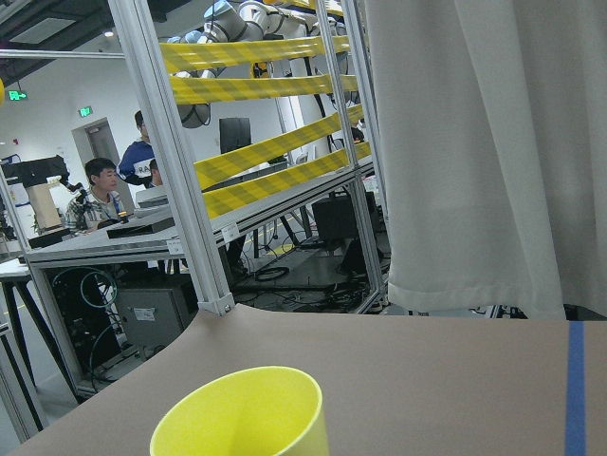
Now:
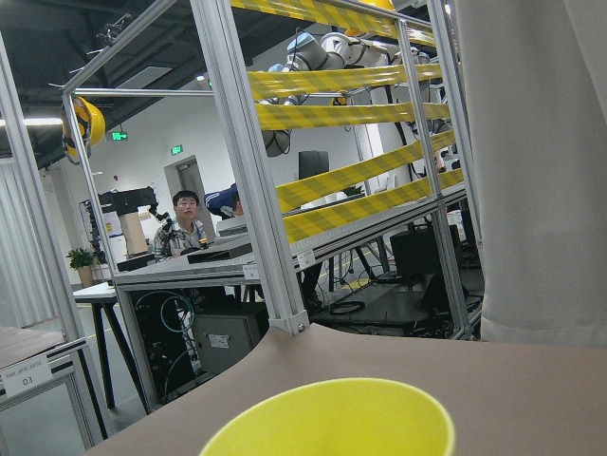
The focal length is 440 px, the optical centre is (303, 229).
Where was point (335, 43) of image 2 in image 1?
[253, 12]
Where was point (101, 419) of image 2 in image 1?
[33, 405]
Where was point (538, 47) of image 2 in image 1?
[436, 43]
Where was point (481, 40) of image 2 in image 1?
[387, 33]
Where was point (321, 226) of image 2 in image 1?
[244, 199]
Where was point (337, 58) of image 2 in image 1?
[255, 28]
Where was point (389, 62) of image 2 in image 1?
[307, 32]
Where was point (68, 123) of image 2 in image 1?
out of view
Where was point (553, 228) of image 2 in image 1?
[446, 205]
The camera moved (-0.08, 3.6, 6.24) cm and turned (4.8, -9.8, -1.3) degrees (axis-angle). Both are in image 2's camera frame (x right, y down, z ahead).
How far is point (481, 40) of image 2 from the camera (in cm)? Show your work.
Same point in image 1: (387, 33)
Lens distortion: small
Corrected for the turn = (387, 33) rotated by (-4.8, 9.8, 1.3) degrees = (468, 70)
Parallax in y = 70 - 40 = 30 px
Pixels from centre = 70 - 229 = -159 px
Depth = (focal length · move down - pixels from centre · move ahead) / parallax = (440 · 3.6 - (-159) · 6.24) / 30 = (1584 - (-992.16)) / 30 = 2576.16 / 30 = 85.9 cm
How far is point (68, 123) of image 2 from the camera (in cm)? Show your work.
Same point in image 1: out of view, so can't triangulate
Estimated depth ≈ 209.6 cm
